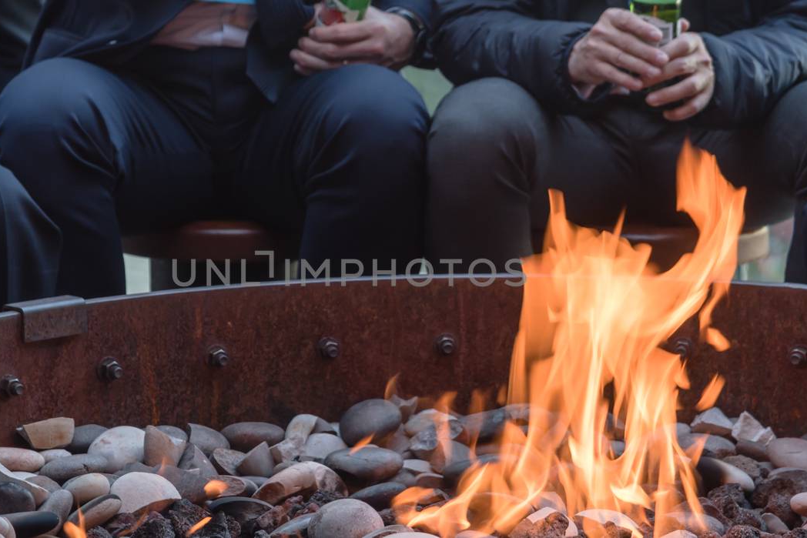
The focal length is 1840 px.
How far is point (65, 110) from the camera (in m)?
2.04
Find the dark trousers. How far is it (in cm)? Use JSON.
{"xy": [627, 160], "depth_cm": 214.8}
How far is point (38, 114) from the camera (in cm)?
202.6
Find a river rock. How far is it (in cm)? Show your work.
Location: (300, 482)
Opposite edges: (253, 494), (340, 478)
Span in pixels = sqrt((340 - 253)^2 + (494 - 478)^2) = 88 px
Real span: about 8.2 cm
Depth = focal length * real span / span in pixels = 1840 * 8.2 / 88 = 171.5 cm
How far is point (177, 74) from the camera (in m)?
2.16
